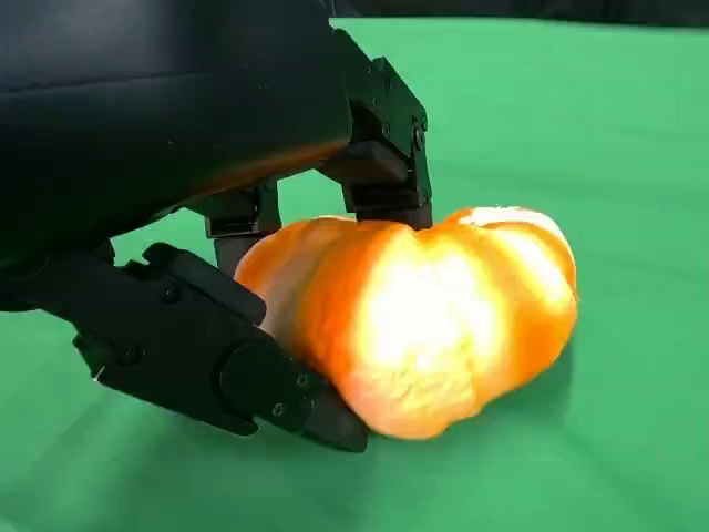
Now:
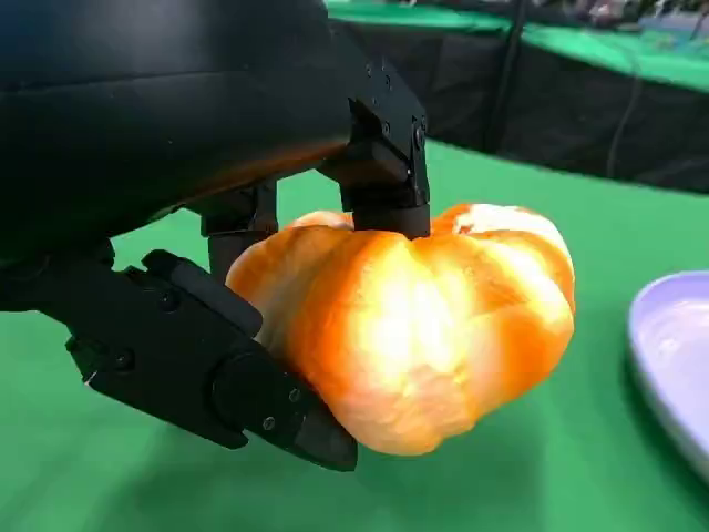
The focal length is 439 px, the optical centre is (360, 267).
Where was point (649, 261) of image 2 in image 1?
out of view
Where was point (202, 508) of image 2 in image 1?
[341, 463]
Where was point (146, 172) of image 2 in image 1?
on the gripper
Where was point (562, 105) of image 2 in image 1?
out of view
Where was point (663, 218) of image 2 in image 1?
out of view
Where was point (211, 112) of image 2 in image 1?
on the gripper
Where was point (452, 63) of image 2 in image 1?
out of view
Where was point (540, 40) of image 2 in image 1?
out of view
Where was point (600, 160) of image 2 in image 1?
out of view
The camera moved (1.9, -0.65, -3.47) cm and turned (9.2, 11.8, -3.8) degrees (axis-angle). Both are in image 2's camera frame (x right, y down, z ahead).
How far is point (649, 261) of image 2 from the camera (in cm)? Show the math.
Same point in image 1: out of view, so can't triangulate
Estimated depth ≈ 31.7 cm
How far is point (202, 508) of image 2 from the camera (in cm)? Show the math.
Same point in image 1: (341, 463)
Lens distortion: small
Corrected for the turn = (341, 463) rotated by (-9.2, -11.8, 3.8) degrees = (224, 559)
Shift in y = 559 - 508 = 51 px
Pixels from centre = 559 - 267 = 292 px
Depth = (focal length * move down - pixels from centre * move ahead) / shift = (439 * (-0.65) - 292 * (-3.47)) / 51 = (-285.35 - (-1013.24)) / 51 = 727.89 / 51 = 14.3 cm
